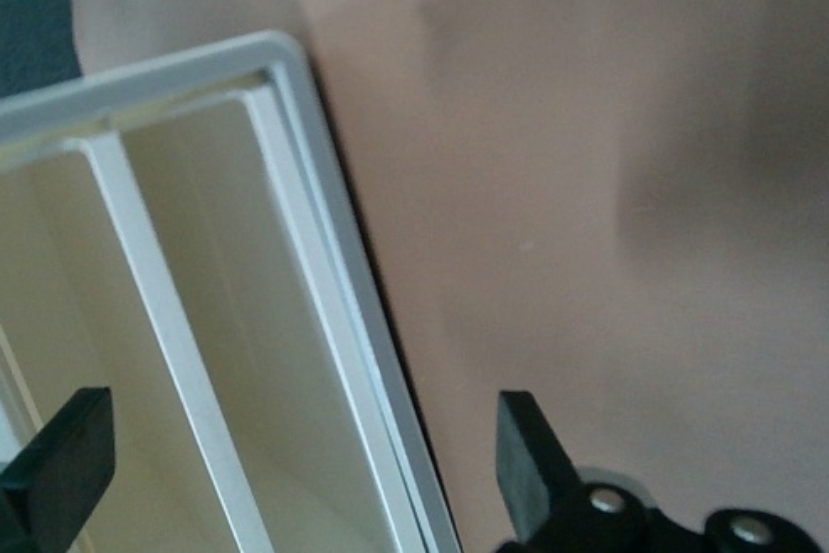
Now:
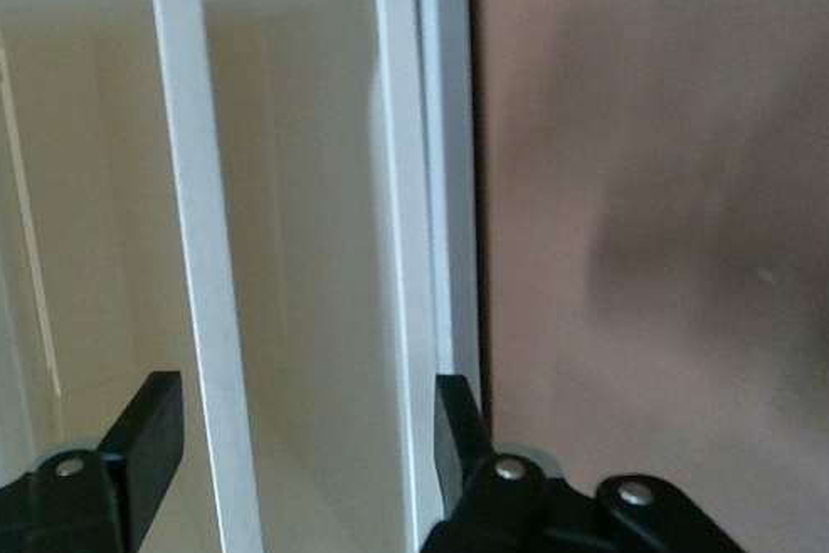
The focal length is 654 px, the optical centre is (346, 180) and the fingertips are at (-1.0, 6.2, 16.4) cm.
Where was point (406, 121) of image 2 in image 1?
[293, 188]
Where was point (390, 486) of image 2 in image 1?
[358, 465]
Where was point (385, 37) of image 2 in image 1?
[264, 133]
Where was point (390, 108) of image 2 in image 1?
[280, 182]
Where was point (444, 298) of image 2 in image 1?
[355, 308]
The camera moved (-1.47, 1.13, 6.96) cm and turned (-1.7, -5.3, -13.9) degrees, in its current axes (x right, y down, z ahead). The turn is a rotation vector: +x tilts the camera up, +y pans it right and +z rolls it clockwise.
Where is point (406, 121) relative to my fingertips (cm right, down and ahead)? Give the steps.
Same point in image 1: (293, 188)
Lens distortion: small
Corrected for the turn = (293, 188) rotated by (1.7, 5.3, 13.9) degrees = (355, 163)
Shift in x = 355 - 406 = -51 px
Pixels from centre = 355 - 346 = 9 px
Depth = (focal length * move right - pixels from centre * move ahead) / shift = (654 * (-1.47) - 9 * 6.96) / (-51) = (-961.38 - 62.64) / (-51) = -1024.02 / (-51) = 20.1 cm
Right of the camera = (x - centre x) * depth / focal length = (406 - 346) * 20.1 / 654 = 1.8 cm
Down from the camera = (y - centre y) * depth / focal length = (121 - 180) * 20.1 / 654 = -1.8 cm
From the fingertips = (right, down, depth) - fingertips = (1.8, -1.8, 20.1) - (-1.0, 6.2, 16.4) = (2.8, -8.0, 3.7) cm
Would the fingertips close on that exact spot? no
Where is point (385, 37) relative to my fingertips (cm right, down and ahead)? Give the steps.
Same point in image 1: (264, 133)
Lens distortion: small
Corrected for the turn = (264, 133) rotated by (1.7, 5.3, 13.9) degrees = (340, 103)
Shift in y = 103 - 37 = 66 px
Pixels from centre = 103 - 180 = -77 px
Depth = (focal length * move down - pixels from centre * move ahead) / shift = (654 * 1.13 - (-77) * 6.96) / 66 = (739.02 - (-535.92)) / 66 = 1274.94 / 66 = 19.3 cm
Right of the camera = (x - centre x) * depth / focal length = (385 - 346) * 19.3 / 654 = 1.2 cm
Down from the camera = (y - centre y) * depth / focal length = (37 - 180) * 19.3 / 654 = -4.2 cm
From the fingertips = (right, down, depth) - fingertips = (1.2, -4.2, 19.3) - (-1.0, 6.2, 16.4) = (2.2, -10.4, 2.9) cm
Would the fingertips close on that exact spot? no
